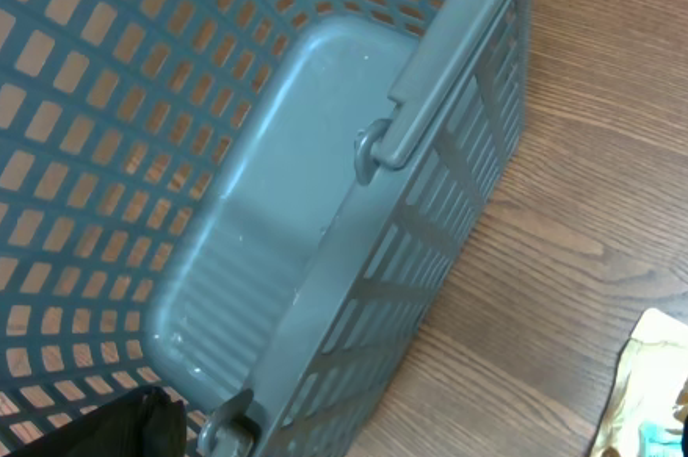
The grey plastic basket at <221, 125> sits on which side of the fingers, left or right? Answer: left
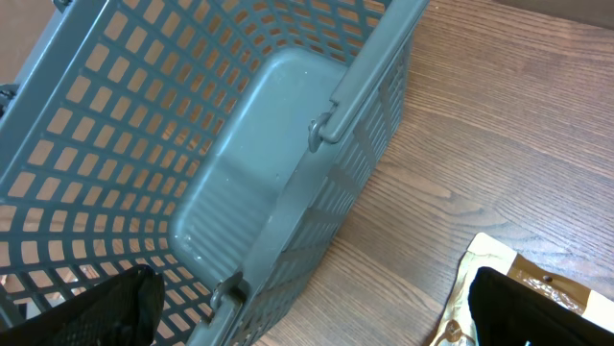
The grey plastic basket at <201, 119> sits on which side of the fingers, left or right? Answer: left
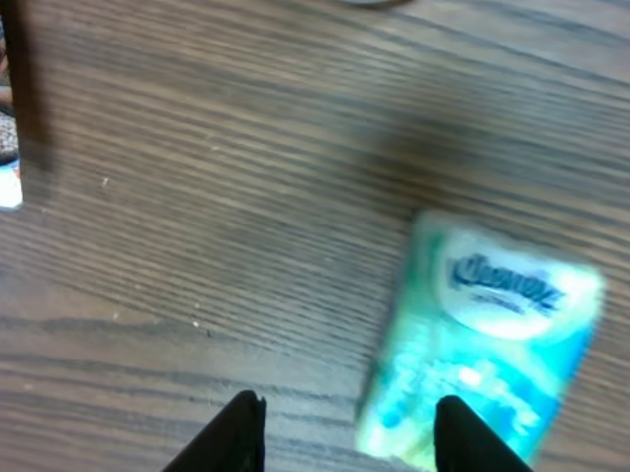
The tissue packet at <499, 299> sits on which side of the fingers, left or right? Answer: right
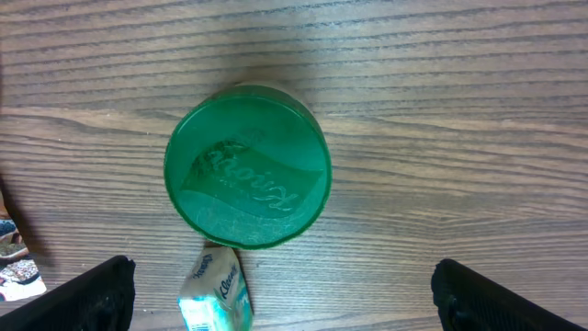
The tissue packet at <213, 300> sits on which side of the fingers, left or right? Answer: left
